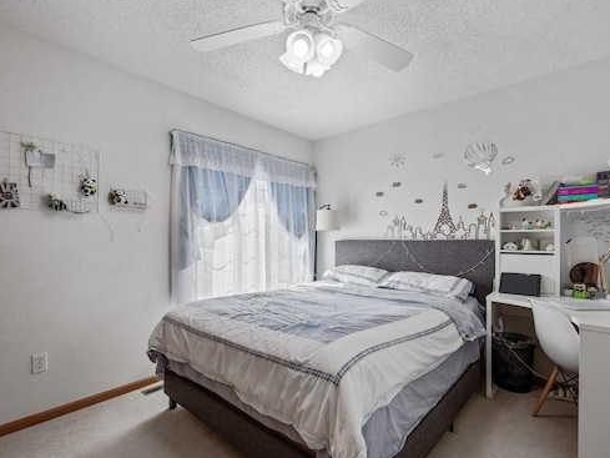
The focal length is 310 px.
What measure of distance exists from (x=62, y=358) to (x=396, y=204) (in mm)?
3320

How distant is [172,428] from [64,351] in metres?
1.00

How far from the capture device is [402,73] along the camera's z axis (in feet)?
8.55

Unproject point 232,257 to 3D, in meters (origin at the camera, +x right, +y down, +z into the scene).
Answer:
(-0.78, 0.32, 3.34)

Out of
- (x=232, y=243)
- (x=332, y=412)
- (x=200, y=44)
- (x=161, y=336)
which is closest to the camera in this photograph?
(x=332, y=412)

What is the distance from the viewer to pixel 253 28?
1.68 m

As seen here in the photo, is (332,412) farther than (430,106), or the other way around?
(430,106)

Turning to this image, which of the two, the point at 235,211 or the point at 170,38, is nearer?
the point at 170,38

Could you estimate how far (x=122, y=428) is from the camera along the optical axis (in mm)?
2005

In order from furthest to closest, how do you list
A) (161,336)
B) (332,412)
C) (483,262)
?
(483,262) → (161,336) → (332,412)

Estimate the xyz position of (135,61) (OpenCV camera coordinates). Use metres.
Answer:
(-1.34, -1.31, 2.51)

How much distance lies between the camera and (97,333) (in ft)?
7.85

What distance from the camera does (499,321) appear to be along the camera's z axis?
264 cm

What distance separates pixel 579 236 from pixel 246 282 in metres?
3.05

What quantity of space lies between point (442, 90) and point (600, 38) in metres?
1.07

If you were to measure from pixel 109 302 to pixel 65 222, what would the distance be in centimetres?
68

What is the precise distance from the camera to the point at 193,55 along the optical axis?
7.94 feet

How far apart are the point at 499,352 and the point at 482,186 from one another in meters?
1.49

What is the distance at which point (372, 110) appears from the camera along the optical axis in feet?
11.0

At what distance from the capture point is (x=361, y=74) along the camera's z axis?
8.63 ft

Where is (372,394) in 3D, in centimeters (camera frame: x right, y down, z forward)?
(27, 67, 123)

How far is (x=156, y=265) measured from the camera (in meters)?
2.78

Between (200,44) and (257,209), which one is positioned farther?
(257,209)
